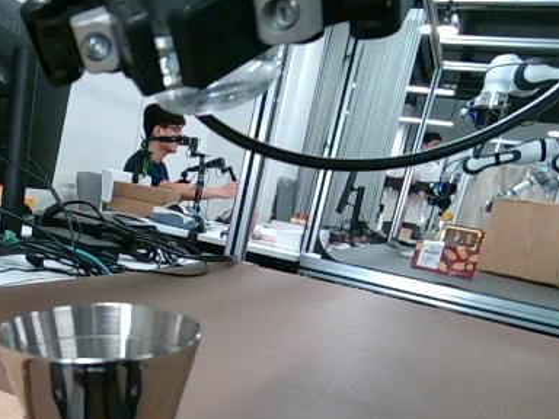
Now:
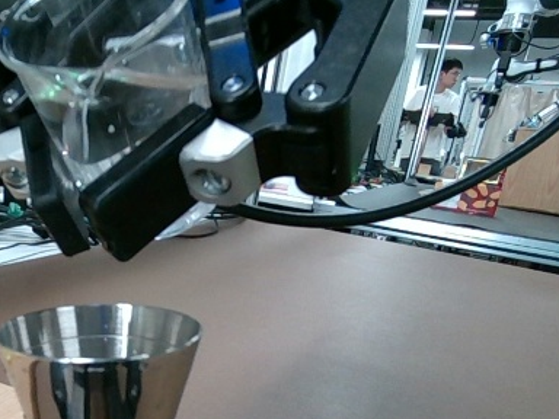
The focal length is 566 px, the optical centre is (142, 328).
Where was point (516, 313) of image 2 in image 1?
[495, 363]
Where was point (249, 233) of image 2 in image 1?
[238, 276]
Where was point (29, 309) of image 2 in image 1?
hidden
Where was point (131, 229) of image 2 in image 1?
moved
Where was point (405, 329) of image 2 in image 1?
[389, 370]
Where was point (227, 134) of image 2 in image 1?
moved
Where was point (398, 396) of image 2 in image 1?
out of view
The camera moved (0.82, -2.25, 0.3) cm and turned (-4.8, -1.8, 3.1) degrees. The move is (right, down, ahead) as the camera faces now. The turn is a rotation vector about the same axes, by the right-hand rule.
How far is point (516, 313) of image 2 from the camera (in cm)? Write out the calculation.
Same point in image 1: (495, 363)
Lens distortion: small
Corrected for the turn = (495, 363) rotated by (4.8, 1.8, -3.1) degrees = (520, 296)
Disparity in y = 296 - 313 = -17 px
Pixels from centre = 296 - 328 = -32 px
Depth = (focal length * move down - pixels from centre * move ahead) / disparity = (566 * (-2.25) - (-32) * 0.3) / (-17) = (-1273.5 - (-9.6)) / (-17) = -1263.9 / (-17) = 74.3 cm
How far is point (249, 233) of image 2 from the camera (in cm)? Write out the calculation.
Same point in image 1: (238, 276)
Lens distortion: small
Corrected for the turn = (238, 276) rotated by (4.8, 1.8, -3.1) degrees = (253, 222)
Disparity in y = 222 - 233 = -11 px
Pixels from centre = 222 - 328 = -106 px
Depth = (focal length * move down - pixels from centre * move ahead) / disparity = (566 * (-2.25) - (-106) * 0.3) / (-11) = (-1273.5 - (-31.8)) / (-11) = -1241.7 / (-11) = 112.9 cm
